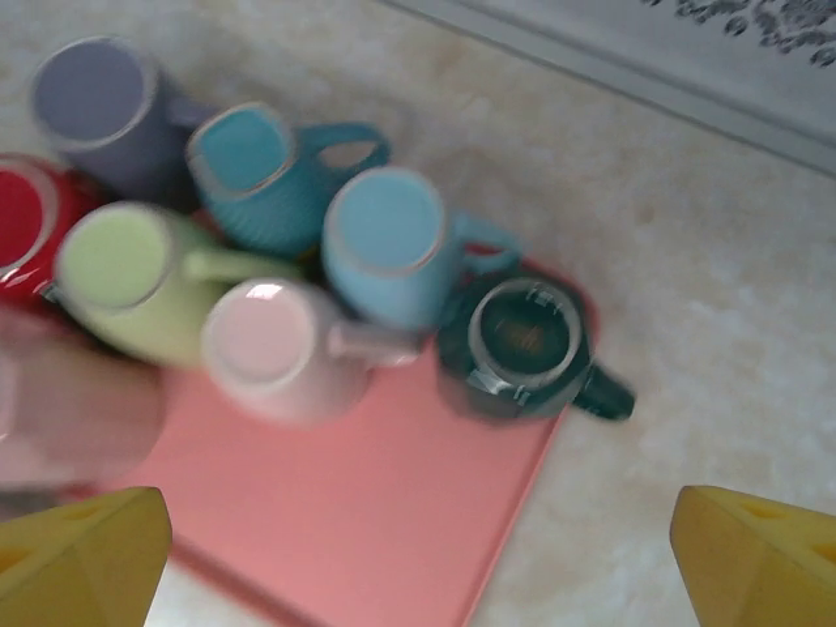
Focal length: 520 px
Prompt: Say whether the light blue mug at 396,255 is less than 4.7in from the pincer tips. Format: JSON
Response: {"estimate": false}

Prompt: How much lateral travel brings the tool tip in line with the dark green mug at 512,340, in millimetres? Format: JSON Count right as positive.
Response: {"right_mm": 41}

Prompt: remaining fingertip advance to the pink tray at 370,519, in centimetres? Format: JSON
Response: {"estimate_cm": 16.0}

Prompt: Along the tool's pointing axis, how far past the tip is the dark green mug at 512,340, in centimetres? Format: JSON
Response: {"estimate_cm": 12.9}

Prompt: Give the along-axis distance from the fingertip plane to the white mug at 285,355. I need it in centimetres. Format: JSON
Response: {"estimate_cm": 13.5}

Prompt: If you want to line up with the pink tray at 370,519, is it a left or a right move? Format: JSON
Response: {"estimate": "left"}

